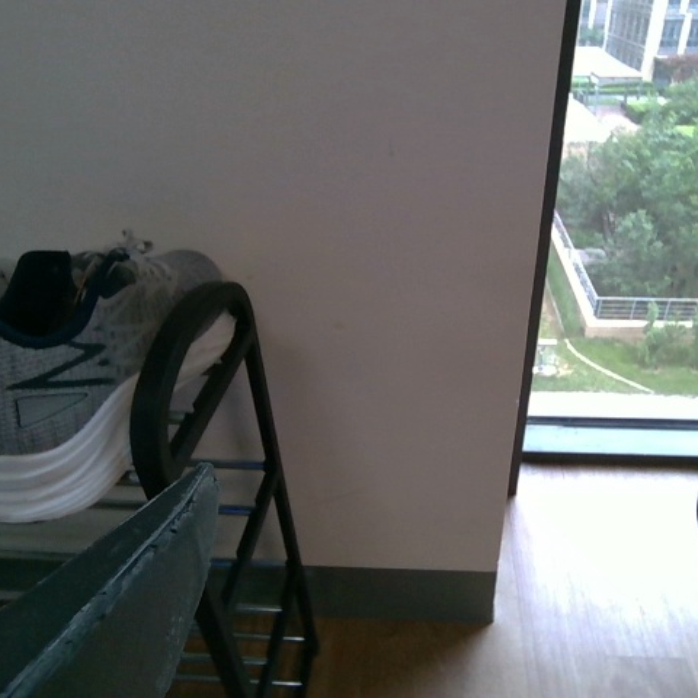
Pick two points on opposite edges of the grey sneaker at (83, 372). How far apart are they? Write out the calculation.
Actual size ≈ 14.8 cm
Opposite edges: (83, 255), (83, 508)
Apparent size = 508 - 255 = 253 px
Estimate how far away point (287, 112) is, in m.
0.440
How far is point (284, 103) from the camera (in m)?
0.437
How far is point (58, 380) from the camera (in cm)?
30.0
